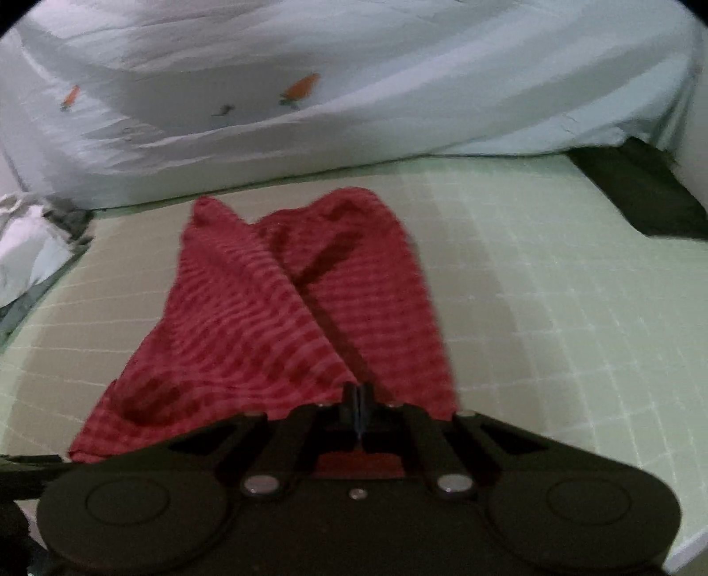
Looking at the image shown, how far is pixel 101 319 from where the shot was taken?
340mm

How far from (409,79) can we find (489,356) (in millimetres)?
378

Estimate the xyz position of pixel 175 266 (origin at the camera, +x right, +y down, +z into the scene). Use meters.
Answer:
(-0.249, -0.054, 0.391)

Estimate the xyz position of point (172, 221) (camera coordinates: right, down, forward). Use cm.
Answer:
(-32.3, -14.7, 48.6)

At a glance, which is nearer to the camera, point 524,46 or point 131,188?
point 524,46

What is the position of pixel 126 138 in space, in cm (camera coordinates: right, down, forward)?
(-41.3, -29.6, 41.4)

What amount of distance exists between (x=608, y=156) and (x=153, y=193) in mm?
875

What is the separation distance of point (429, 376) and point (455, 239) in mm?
190

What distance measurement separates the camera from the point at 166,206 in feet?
1.755

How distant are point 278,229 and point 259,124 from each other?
0.659ft

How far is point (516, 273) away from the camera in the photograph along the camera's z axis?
325mm

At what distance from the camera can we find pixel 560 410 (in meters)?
0.218

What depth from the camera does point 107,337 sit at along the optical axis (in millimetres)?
316

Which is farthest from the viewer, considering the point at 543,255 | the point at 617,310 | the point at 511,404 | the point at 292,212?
the point at 292,212

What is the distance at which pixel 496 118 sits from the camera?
0.429 metres

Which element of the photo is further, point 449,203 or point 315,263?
point 449,203

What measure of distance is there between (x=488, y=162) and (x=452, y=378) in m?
0.431

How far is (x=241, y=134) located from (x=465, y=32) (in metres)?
0.364

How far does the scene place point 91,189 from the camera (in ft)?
1.663

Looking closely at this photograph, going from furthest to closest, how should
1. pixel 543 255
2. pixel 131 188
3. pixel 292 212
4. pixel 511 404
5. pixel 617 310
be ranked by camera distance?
pixel 131 188 > pixel 292 212 > pixel 543 255 > pixel 617 310 > pixel 511 404

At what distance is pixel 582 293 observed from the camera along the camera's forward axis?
296 mm

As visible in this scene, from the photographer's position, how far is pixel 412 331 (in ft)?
0.913
